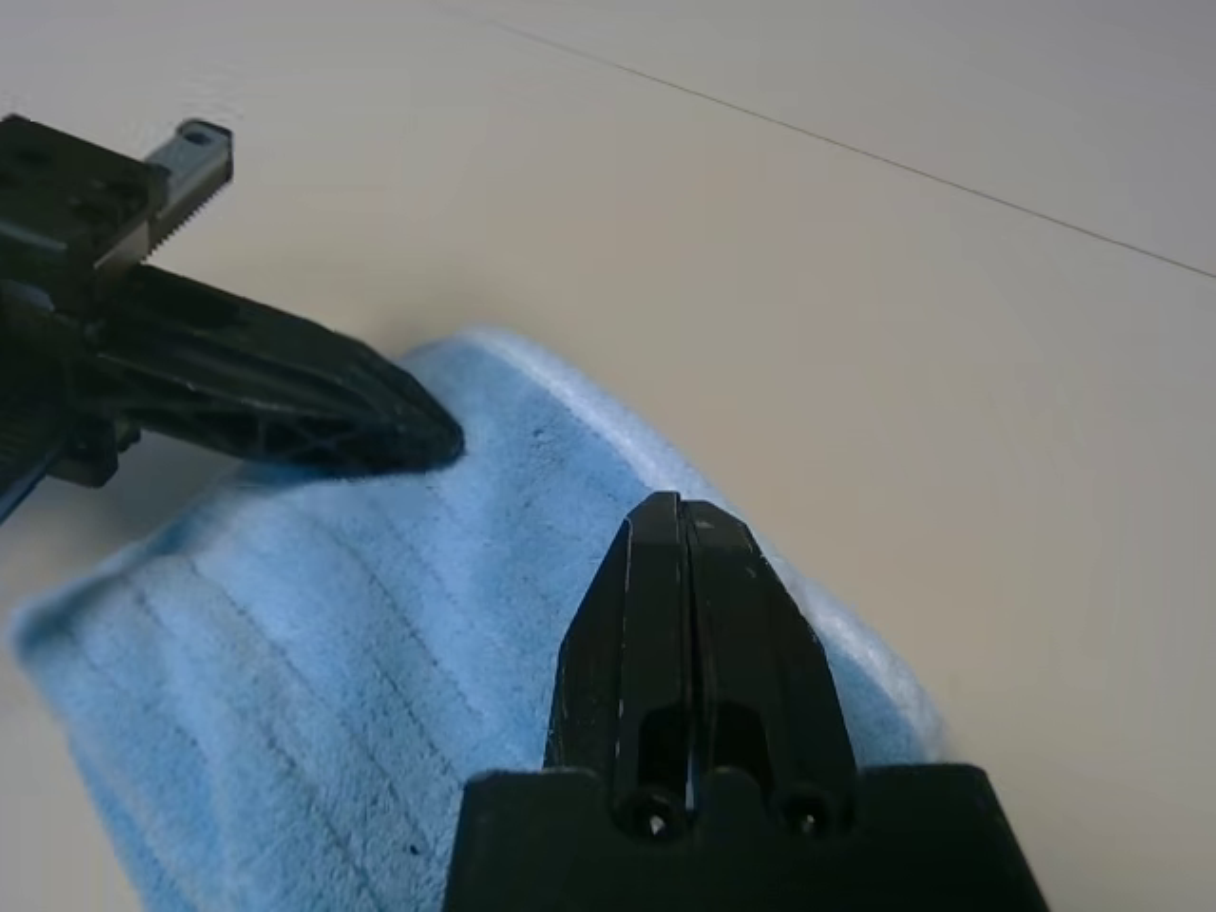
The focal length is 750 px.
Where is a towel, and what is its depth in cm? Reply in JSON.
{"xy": [280, 683], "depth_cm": 14.6}
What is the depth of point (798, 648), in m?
0.087
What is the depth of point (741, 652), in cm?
8.5
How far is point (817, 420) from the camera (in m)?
0.234
